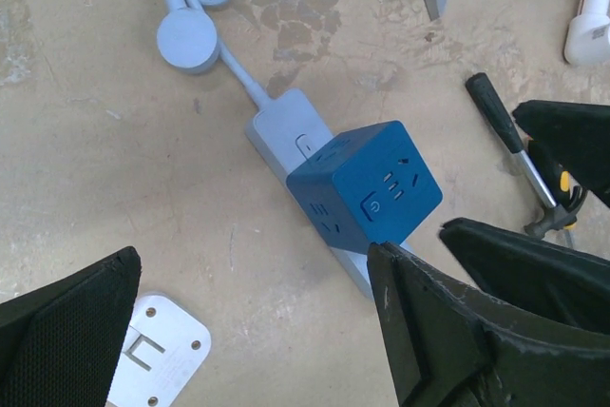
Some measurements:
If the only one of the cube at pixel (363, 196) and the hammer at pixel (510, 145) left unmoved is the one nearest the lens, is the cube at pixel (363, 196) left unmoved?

yes

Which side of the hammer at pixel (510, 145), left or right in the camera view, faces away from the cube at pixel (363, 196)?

right

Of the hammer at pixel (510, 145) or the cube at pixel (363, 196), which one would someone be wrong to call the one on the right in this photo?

the cube

